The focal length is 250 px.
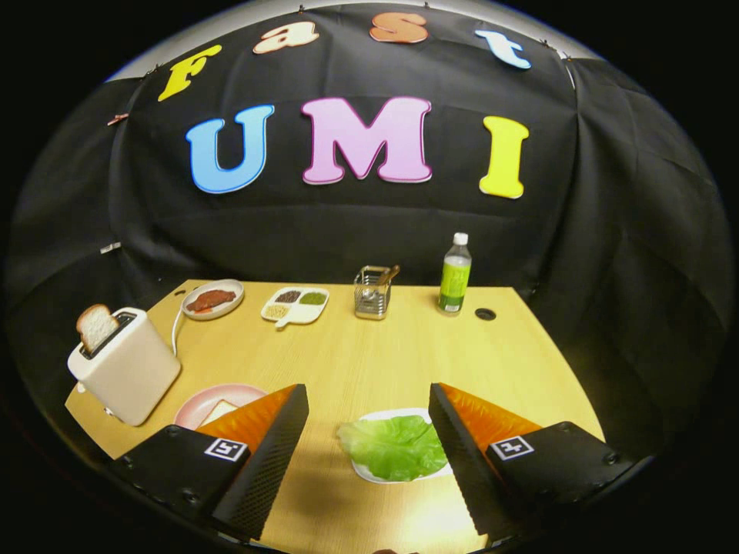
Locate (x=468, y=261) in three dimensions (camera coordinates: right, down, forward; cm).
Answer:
(20.2, -3.9, 48.9)

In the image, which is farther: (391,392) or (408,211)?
(408,211)

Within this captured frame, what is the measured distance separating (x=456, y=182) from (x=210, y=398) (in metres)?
0.794

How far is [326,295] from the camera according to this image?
2.112 feet

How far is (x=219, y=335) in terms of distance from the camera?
19.60 inches

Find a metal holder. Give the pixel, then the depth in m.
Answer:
[372,292], 0.542 m

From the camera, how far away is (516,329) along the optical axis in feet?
1.576

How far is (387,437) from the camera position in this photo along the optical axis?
258mm

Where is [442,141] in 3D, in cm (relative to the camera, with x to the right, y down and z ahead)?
(19.5, -42.8, 57.4)

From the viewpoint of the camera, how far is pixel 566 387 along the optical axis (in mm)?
301

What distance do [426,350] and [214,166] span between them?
83.3cm

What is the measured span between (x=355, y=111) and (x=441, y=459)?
2.736 ft

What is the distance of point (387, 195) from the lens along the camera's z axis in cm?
65.3

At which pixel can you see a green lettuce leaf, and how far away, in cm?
(394, 446), 24.0 cm

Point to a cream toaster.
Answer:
[128,368]

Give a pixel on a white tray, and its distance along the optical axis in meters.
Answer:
(366, 472), 0.215 meters

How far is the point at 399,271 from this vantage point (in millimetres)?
756

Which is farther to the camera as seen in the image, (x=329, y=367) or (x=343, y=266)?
(x=343, y=266)

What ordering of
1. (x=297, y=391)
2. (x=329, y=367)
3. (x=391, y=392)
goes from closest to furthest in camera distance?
(x=297, y=391)
(x=391, y=392)
(x=329, y=367)

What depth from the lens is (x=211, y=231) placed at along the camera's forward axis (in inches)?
28.22

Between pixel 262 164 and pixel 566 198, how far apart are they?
3.210 feet

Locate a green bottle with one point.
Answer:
(455, 275)

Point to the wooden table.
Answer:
[375,354]
